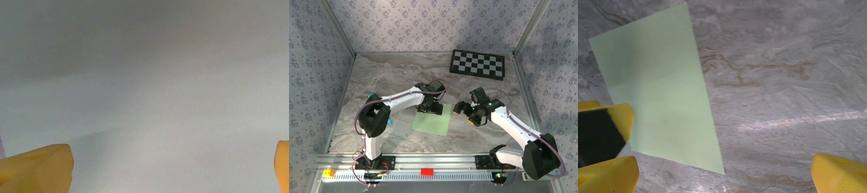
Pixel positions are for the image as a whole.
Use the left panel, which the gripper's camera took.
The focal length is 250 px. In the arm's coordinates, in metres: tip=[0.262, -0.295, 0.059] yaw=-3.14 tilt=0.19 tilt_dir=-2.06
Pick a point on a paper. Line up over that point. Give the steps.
Paper: pixel (153, 18)
Going straight down, the gripper lands at: (165, 104)
Error right in the picture ~ -0.005 m
Error up in the picture ~ 0.047 m
Picture right, in the arm's axes = (cos(yaw), sin(yaw)) = (cos(-3.14), sin(-3.14)) = (-1.000, -0.002)
Picture up, in the arm's axes = (-sin(yaw), cos(yaw)) = (0.002, -1.000)
Move = error right * picture right + error up * picture up = -0.005 * (-1.000, -0.002) + 0.047 * (0.002, -1.000) = (0.005, -0.047) m
New position = tip + move = (0.262, -0.295) + (0.005, -0.047) = (0.267, -0.342) m
Distance to move = sqrt(0.005**2 + (-0.047)**2) = 0.047 m
Lined up before the move (within 0.02 m)? 0.047 >= 0.02, so no
